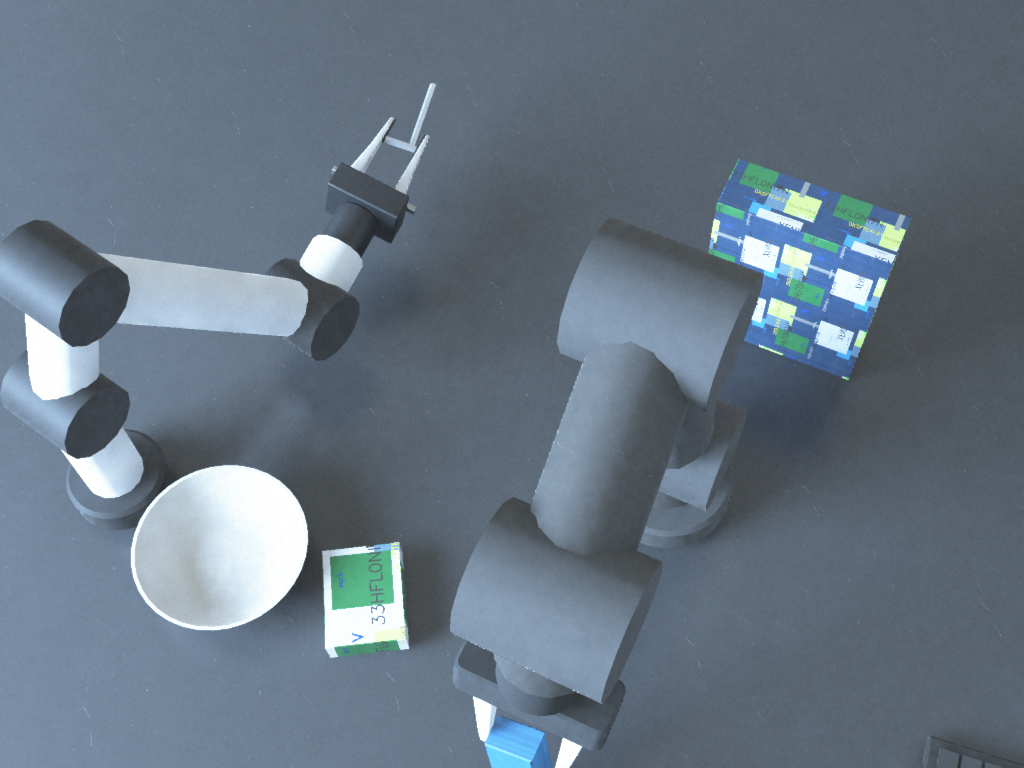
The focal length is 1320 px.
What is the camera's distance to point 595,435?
813 mm

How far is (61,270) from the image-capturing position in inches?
39.57

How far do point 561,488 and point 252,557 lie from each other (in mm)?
512

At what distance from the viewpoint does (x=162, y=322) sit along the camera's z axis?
1117 mm

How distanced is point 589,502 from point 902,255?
2.339ft

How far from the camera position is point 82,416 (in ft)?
3.583

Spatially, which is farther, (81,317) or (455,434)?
(455,434)

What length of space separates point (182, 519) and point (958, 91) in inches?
37.95

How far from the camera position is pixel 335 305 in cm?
125.0

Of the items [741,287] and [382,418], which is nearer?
[741,287]

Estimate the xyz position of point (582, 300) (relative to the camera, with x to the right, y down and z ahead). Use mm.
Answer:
(44, -52, 824)

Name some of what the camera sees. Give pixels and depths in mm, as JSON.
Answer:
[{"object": "box", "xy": [364, 600], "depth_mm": 1189}]

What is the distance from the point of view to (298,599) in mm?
1220

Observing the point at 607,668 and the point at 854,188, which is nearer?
the point at 607,668

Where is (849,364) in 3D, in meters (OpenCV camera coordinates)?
(0.329, -0.019, 1.290)

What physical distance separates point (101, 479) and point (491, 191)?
0.518m

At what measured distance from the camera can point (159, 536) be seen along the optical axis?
122.7 cm

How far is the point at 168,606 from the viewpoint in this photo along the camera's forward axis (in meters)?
1.190
